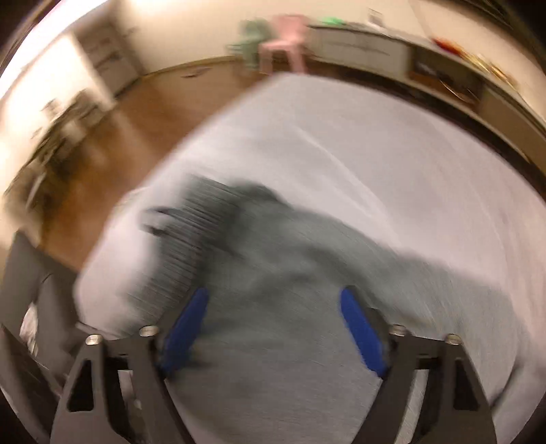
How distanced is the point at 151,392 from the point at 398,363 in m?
0.080

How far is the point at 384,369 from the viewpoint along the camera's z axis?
0.179ft

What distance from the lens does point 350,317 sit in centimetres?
9.7

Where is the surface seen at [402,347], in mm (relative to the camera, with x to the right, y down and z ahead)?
(50, 45, 60)

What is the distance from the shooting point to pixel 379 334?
6.8cm

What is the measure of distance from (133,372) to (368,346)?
9.0cm

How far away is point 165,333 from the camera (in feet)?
0.216

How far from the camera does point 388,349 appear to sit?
0.060m

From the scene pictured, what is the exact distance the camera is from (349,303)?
100 millimetres

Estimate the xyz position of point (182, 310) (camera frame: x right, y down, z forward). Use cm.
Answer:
(-3.9, 3.5, 8.1)

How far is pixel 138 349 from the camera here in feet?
0.187

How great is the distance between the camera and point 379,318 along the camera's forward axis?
0.078 meters

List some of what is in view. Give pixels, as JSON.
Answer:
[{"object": "blurred garment", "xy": [289, 290]}]
